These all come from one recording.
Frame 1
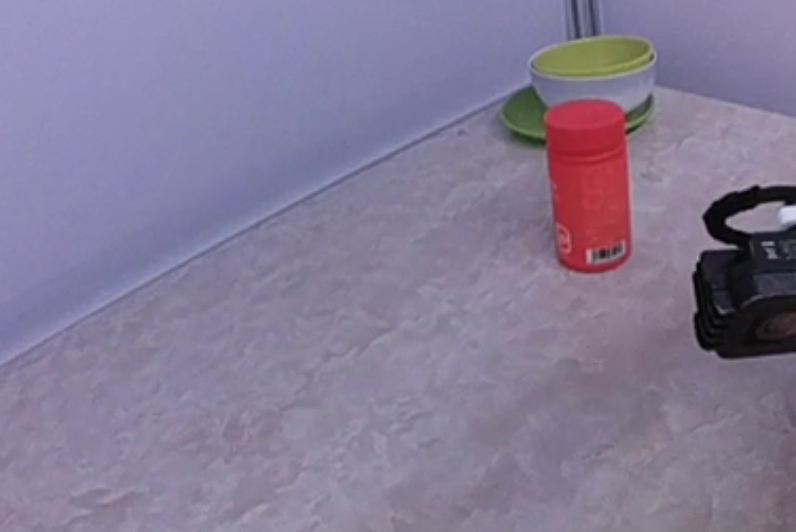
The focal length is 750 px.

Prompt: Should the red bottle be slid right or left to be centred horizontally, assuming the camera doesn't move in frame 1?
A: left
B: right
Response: A

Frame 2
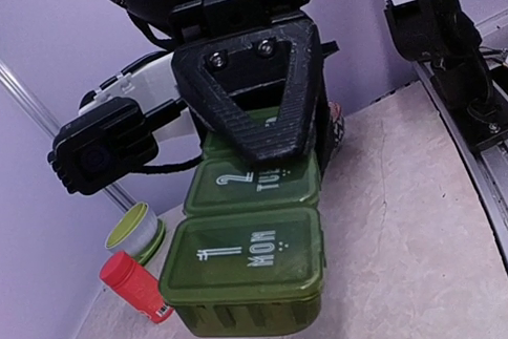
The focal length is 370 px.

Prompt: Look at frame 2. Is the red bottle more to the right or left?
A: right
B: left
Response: B

